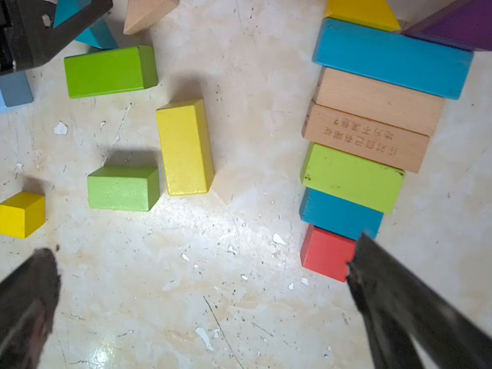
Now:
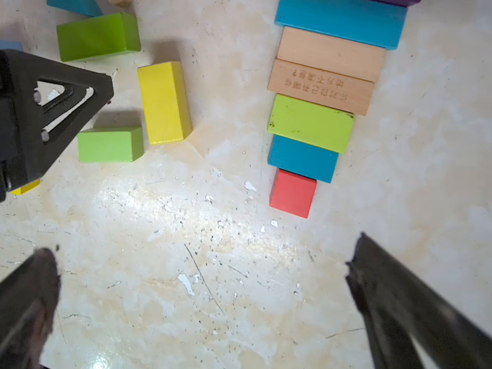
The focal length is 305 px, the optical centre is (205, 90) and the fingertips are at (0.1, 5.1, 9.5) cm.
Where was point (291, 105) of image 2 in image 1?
[331, 157]
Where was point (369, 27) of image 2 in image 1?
[427, 74]
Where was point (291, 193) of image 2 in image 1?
[325, 253]
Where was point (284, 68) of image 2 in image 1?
[324, 115]
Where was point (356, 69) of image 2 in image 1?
[409, 120]
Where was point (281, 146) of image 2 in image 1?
[317, 201]
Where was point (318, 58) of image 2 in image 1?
[365, 105]
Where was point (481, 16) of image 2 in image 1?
out of view
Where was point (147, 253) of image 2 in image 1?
[162, 303]
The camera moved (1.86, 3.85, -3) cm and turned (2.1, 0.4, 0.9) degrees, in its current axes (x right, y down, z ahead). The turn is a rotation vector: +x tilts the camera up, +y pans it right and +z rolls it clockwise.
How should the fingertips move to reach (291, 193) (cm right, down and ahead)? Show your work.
In image 1: (325, 253)
Lens distortion: small
With the camera's turn undone = (325, 253) rotated by (-2.1, -0.4, -0.9) degrees = (328, 265)
Parallax in y = 265 − 193 = 72 px
Pixels from centre = 265 − 90 = 175 px
Depth = (focal length × move down − pixels from centre × move ahead) ÷ parallax = (305 × 3.85 − 175 × (-3)) ÷ 72 = (1174.25 − (-525)) ÷ 72 = 1699.25 ÷ 72 = 23.6 cm
Right of the camera ≈ 6.6 cm
Down from the camera ≈ 7.5 cm
Offset = (right, down, depth) − fingertips = (6.6, 7.5, 23.6) − (0.1, 5.1, 9.5) = (6.5, 2.4, 14.1) cm
Between the fingers? no
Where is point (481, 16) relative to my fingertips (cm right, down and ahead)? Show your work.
In image 1: out of view, so can't triangulate
Depth by eye ≈ 22.5 cm
Right of the camera ≈ 20.5 cm
Down from the camera ≈ -5.1 cm
Offset = (right, down, depth) − fingertips = (20.5, -5.1, 22.5) − (0.1, 5.1, 9.5) = (20.4, -10.2, 13.0) cm
Between the fingers? no
